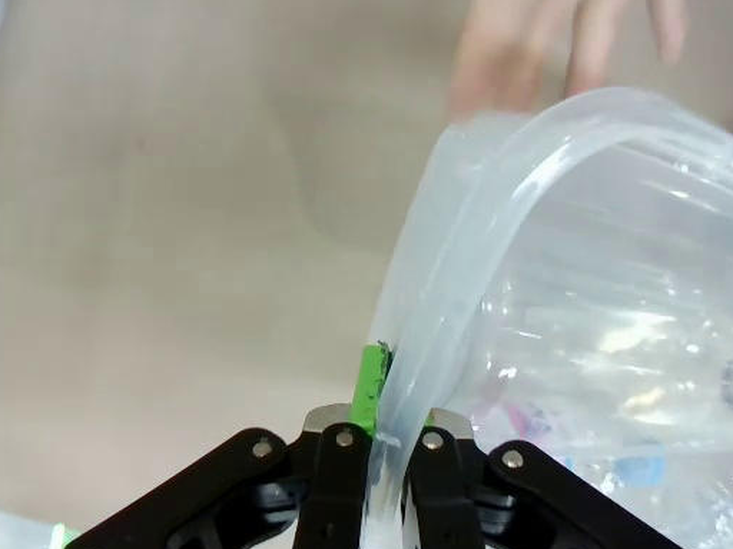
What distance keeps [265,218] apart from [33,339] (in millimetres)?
152

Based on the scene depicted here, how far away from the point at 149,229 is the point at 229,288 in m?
0.056

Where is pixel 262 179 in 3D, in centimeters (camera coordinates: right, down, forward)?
(-5.5, -5.0, 26.8)

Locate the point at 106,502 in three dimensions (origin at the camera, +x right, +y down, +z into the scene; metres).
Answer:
(-0.176, 0.158, 0.301)

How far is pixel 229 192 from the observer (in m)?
0.264

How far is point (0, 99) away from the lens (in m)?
0.202

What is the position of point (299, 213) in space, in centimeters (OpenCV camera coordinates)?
(-3.7, -3.3, 28.2)

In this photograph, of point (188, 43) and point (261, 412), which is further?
point (261, 412)

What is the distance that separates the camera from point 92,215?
0.790ft

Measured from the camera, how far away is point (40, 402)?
26.3 cm

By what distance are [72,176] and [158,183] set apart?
0.046m

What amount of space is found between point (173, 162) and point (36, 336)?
5.03 inches

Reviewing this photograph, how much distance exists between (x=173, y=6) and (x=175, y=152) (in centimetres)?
7.5

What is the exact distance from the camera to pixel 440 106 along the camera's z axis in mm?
288

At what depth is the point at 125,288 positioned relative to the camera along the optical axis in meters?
0.261

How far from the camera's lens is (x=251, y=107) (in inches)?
9.91

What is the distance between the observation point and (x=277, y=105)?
0.838 ft

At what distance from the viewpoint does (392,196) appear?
0.299 metres

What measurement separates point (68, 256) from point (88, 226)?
0.067 ft
